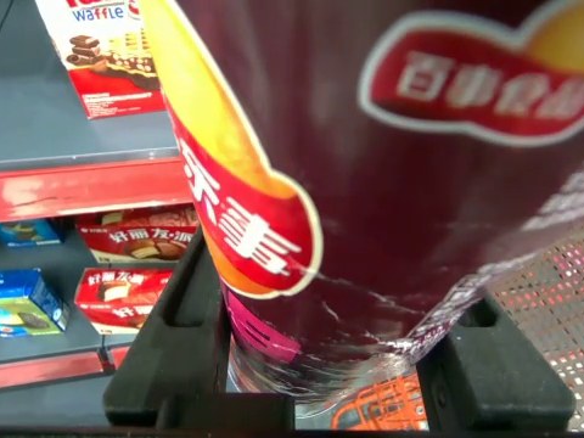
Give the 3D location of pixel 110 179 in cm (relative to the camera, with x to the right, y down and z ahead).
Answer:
(-15.4, -3.3, 33.6)

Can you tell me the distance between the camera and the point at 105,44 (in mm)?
306

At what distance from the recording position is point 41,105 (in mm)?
365

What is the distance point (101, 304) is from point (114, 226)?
132mm

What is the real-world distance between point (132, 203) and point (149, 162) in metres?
0.044

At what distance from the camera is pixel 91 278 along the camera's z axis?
0.581 meters

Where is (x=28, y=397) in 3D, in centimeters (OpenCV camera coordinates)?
(-41.9, 28.4, 62.8)

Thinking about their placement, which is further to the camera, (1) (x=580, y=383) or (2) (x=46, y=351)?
(2) (x=46, y=351)

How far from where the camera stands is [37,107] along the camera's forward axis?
14.25 inches

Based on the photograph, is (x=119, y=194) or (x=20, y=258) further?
(x=20, y=258)

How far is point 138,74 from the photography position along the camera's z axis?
335 millimetres

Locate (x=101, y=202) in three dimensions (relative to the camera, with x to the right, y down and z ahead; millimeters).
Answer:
(-166, -14, 347)

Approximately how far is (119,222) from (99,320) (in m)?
0.154

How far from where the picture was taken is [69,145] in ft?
1.109

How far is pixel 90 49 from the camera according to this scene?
30.5 centimetres

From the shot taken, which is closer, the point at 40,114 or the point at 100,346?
the point at 40,114

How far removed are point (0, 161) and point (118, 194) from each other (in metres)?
0.093

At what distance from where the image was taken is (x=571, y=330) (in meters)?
0.416

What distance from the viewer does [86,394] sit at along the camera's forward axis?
0.636m

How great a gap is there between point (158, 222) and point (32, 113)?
30.3cm

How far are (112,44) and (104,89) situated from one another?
0.044m
